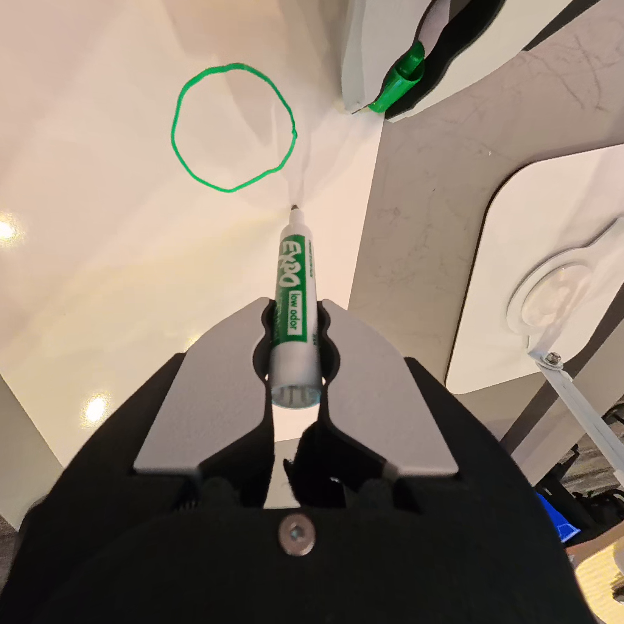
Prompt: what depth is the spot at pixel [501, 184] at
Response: 21.2 centimeters.

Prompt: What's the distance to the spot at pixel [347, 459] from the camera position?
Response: 6.9 centimeters.

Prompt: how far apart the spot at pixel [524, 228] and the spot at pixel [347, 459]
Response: 24.1 centimeters.

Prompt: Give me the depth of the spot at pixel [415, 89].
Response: 14.4 centimeters.

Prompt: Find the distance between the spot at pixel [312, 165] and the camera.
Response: 17.1 centimeters.

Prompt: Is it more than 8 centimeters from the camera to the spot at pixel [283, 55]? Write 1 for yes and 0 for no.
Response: 1

